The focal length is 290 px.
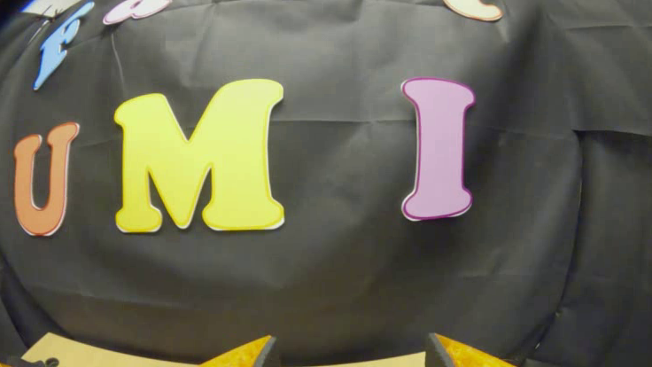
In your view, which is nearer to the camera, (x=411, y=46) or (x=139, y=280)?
(x=139, y=280)

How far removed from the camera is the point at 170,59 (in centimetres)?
48.4

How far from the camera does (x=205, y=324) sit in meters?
0.48

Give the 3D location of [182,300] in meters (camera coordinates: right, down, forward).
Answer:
(-0.296, 0.252, 0.475)

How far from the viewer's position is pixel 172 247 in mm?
472

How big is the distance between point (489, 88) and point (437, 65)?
135mm

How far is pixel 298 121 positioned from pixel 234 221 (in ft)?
0.75

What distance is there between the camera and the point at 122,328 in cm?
46.1

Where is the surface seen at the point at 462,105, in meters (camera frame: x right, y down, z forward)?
(0.270, -0.191, 0.513)

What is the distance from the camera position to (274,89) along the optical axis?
49.9 centimetres

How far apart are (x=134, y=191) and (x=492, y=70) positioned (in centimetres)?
82.3

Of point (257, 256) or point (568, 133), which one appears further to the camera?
point (568, 133)

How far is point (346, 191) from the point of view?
0.50m

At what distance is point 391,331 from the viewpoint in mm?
538

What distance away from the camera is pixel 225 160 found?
0.48 m

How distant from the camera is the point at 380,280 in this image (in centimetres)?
51.9

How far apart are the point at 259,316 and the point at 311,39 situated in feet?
2.10

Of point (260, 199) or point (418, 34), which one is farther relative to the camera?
point (418, 34)

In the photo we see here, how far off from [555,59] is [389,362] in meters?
1.04

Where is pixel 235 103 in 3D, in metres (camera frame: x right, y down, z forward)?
(-0.167, -0.171, 0.488)

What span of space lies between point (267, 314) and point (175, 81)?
1.825 ft
